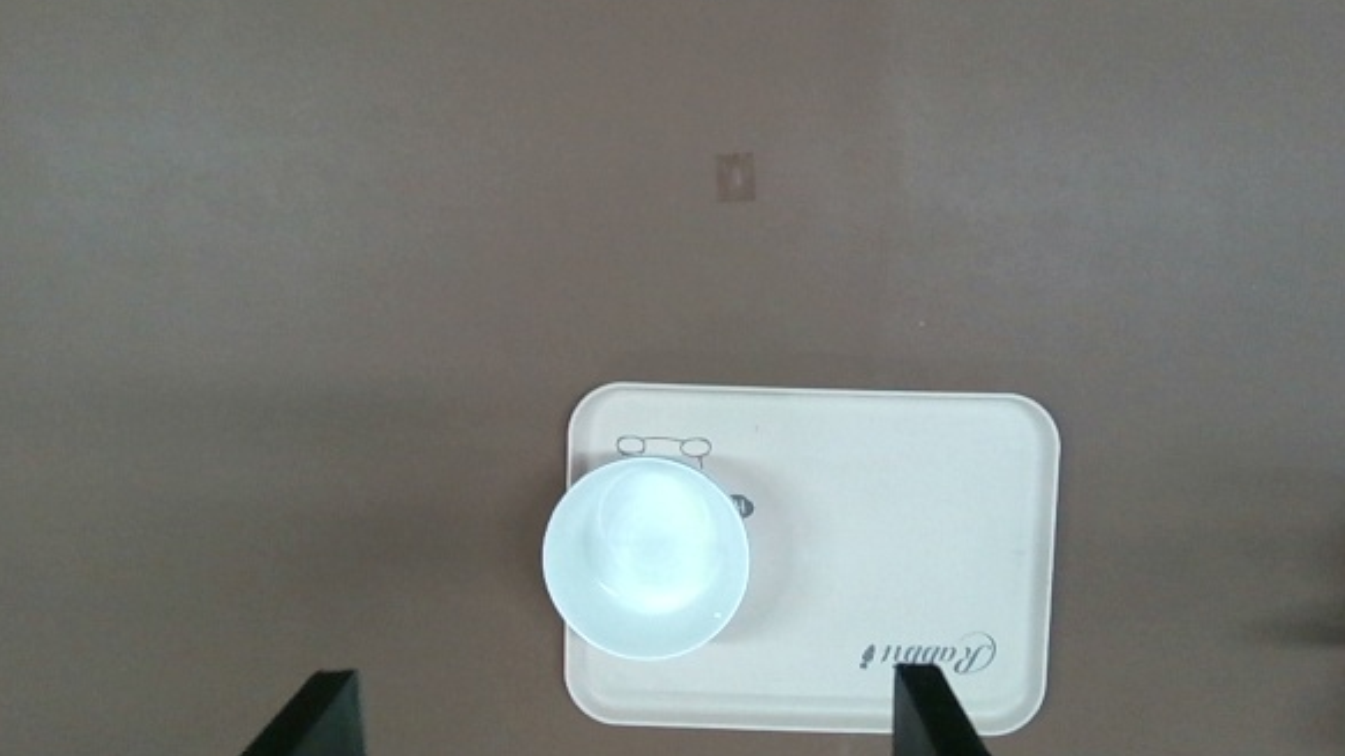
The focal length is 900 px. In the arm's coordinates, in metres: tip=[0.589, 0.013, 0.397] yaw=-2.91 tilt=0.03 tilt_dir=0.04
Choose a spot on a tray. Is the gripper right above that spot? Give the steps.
Tray: pixel (913, 521)
Spot straight below the gripper: (694, 392)
Offset right in the image ≈ 0.137 m
Offset up in the image ≈ -0.085 m
Image right, in the arm's axes = (cos(yaw), sin(yaw)) = (cos(-2.91), sin(-2.91)) = (-0.973, -0.230)
Image up, in the arm's axes = (-sin(yaw), cos(yaw)) = (0.230, -0.973)
Move = offset right × image right + offset up × image up = 0.137 × (-0.973, -0.230) + (-0.085) × (0.230, -0.973) = (-0.153, 0.051) m
New position = tip + move = (0.589, 0.013) + (-0.153, 0.051) = (0.436, 0.064) m
Distance to move = √((-0.153)² + 0.051²) = 0.161 m
Lined up (within 0.02 m)? 0.161 ≥ 0.02, so no
